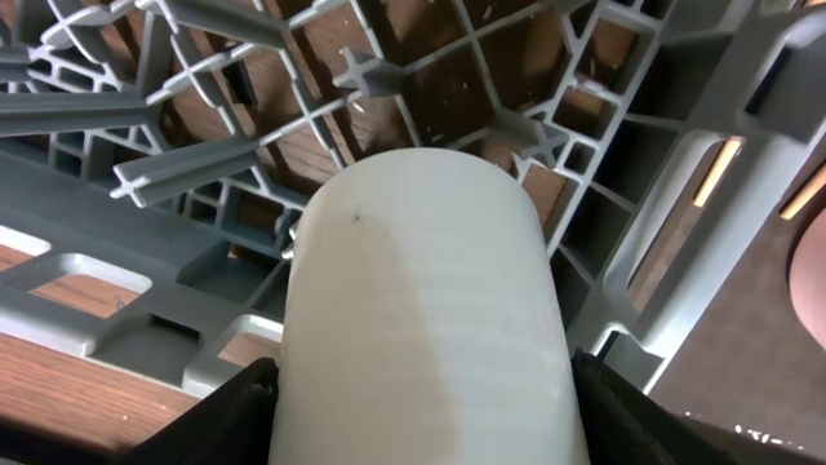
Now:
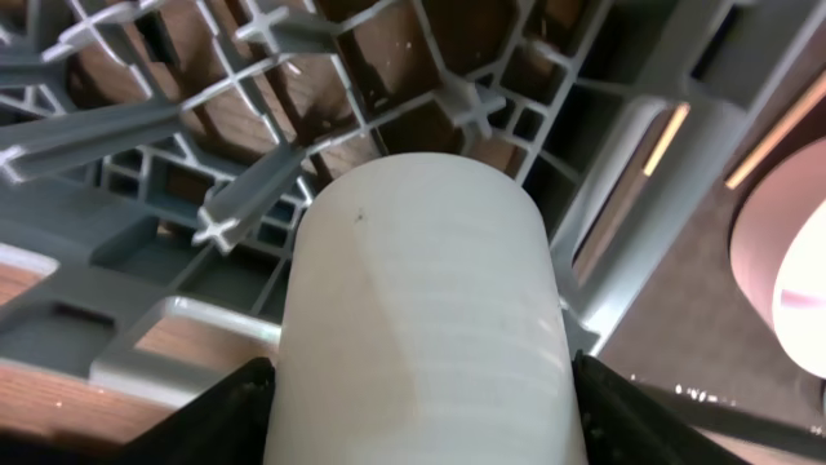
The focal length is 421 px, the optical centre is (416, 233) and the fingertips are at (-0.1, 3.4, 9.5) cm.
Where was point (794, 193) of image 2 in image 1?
out of view
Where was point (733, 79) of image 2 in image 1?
[788, 114]
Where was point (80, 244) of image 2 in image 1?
[169, 264]
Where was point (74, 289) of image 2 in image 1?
[165, 304]
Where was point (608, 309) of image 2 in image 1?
[669, 336]
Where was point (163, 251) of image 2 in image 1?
[232, 274]
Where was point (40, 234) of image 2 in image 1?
[137, 255]
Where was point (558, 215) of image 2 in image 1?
[614, 242]
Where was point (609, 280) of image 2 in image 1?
[669, 308]
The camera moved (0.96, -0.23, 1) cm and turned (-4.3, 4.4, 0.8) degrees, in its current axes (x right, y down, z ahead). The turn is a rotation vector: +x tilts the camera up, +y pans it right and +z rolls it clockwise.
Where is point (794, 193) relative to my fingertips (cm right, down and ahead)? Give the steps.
Match in image 1: out of view, so can't triangulate
Depth ~ 17.6 cm
Right of the camera ~ 16.0 cm
Down from the camera ~ -1.7 cm
From the fingertips = (right, down, depth) - fingertips = (16.0, -1.7, 17.6) - (-0.1, 3.4, 9.5) = (16.1, -5.1, 8.1) cm
Between the fingers? no
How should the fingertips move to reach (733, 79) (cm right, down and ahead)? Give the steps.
Match in image 1: (788, 114)
Lens distortion: small
With the camera's turn undone = (788, 114) rotated by (4.3, -4.4, -0.8) degrees = (740, 83)
Shift in x = 740 - 733 = 7 px, too small to triangulate
Depth ~ 10.0 cm
Right of the camera = (x - centre x) * depth / focal length = (733 - 416) * 10.0 / 421 = 7.5 cm
Down from the camera = (y - centre y) * depth / focal length = (79 - 233) * 10.0 / 421 = -3.7 cm
From the fingertips = (right, down, depth) - fingertips = (7.5, -3.7, 10.0) - (-0.1, 3.4, 9.5) = (7.6, -7.1, 0.5) cm
Between the fingers? no
